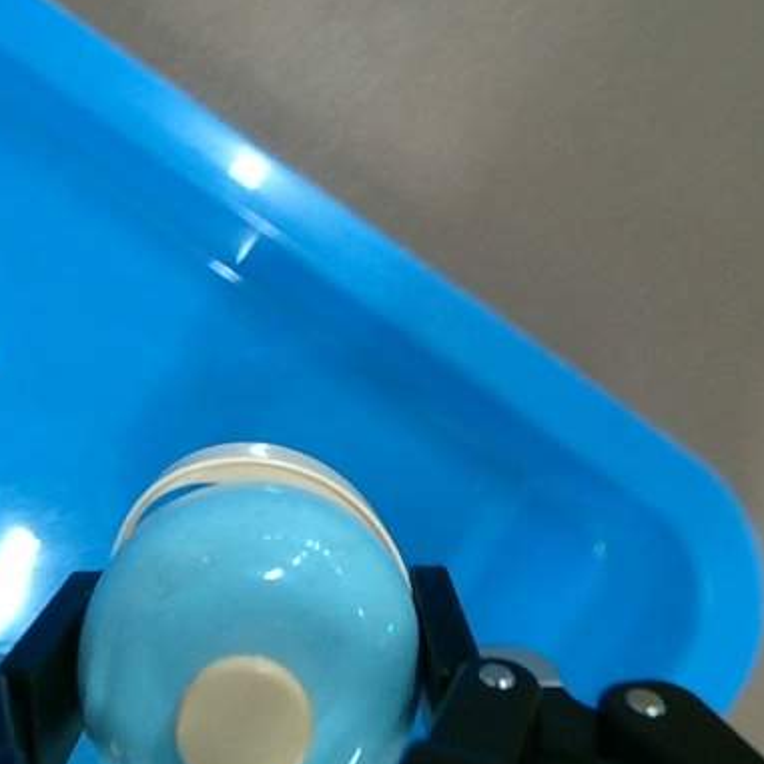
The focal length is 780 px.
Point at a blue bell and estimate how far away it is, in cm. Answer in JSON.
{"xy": [247, 642], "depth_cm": 11.7}
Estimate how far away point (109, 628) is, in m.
0.12
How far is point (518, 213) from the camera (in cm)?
19.8
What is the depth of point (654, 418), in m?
0.20
